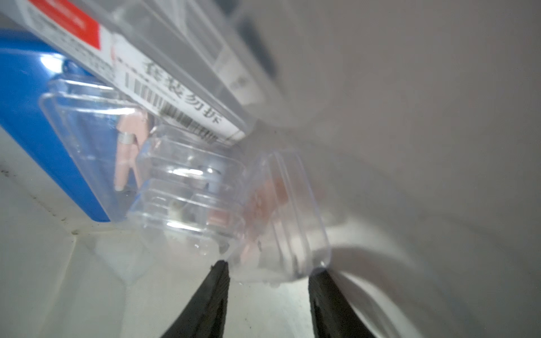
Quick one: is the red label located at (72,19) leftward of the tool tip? yes
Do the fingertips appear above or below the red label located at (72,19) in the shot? below
